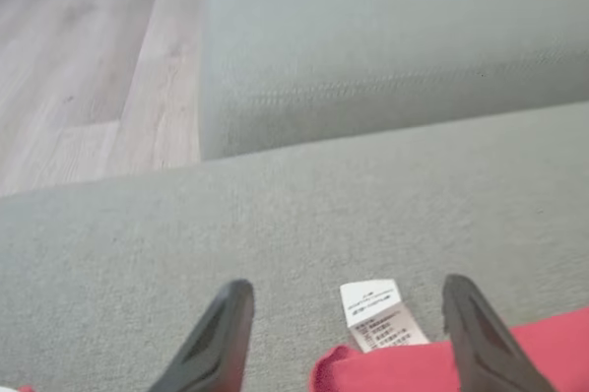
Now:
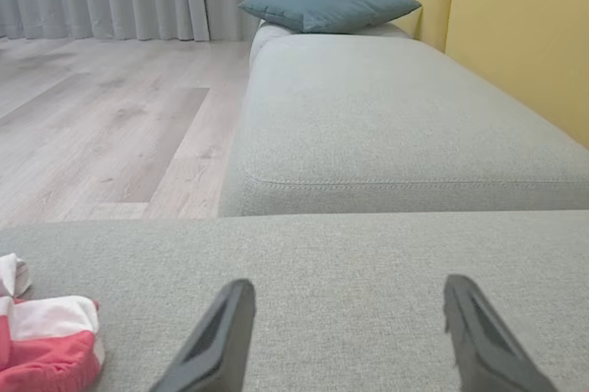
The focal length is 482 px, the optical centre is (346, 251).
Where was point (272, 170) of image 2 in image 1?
[257, 79]
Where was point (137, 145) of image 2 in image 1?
[95, 50]
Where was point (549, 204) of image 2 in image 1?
out of view
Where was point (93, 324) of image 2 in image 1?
out of view
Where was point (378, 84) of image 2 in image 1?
out of view
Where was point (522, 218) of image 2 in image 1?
out of view
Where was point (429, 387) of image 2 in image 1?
out of view
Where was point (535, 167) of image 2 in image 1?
out of view
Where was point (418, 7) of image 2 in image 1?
out of view
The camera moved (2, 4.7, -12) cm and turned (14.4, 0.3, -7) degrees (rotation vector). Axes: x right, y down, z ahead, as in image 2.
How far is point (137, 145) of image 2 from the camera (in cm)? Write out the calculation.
Match in image 1: (95, 50)
Lens distortion: small
Without the rotation = (95, 50) rotated by (-14.4, -0.3, 7) degrees = (128, 154)
Parallax in x = 128 - 137 = -9 px, too small to triangulate
Depth ≈ 162.0 cm
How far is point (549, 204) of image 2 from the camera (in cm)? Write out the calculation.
Match in image 1: out of view, so can't triangulate
Depth ≈ 65.0 cm
